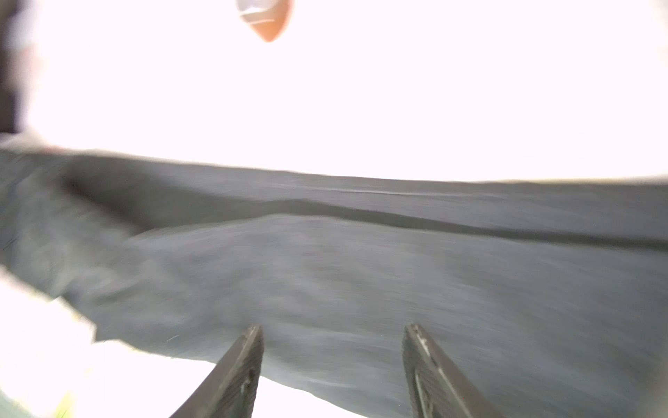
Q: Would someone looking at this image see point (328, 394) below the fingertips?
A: yes
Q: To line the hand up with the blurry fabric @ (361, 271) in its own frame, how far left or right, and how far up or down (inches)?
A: 1.0 inches to the right / 1.8 inches down
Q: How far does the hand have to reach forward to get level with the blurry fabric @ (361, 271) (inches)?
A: 3.6 inches
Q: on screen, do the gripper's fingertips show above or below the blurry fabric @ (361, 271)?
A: below
